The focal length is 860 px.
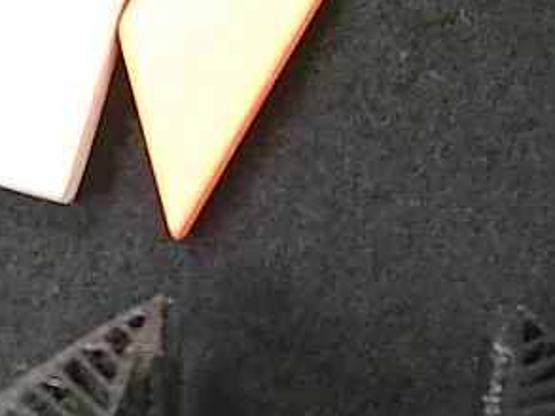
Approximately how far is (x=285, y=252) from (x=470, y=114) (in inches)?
1.45

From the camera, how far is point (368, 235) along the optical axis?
0.135 m

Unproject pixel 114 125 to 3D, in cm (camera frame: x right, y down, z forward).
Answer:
(-2.6, -1.3, 13.7)

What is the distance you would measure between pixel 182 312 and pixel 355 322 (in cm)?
2.7

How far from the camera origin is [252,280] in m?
0.134

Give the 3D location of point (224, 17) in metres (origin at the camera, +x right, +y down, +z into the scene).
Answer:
(-0.008, -0.029, 0.129)

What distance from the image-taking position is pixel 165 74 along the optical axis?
0.422ft

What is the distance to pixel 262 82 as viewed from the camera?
0.418ft

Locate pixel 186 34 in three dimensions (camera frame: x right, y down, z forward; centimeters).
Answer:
(-1.4, -2.6, 12.9)

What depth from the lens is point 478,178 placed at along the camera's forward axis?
137 mm

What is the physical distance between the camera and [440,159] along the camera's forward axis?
137mm

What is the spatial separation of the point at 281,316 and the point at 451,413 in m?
0.030

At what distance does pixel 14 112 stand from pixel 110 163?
0.017 m

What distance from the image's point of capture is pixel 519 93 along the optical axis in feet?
0.454

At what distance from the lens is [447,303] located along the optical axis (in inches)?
5.30

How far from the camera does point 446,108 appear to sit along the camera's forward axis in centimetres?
13.8

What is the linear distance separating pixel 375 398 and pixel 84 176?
2.25 inches

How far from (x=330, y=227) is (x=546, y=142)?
3.7 centimetres
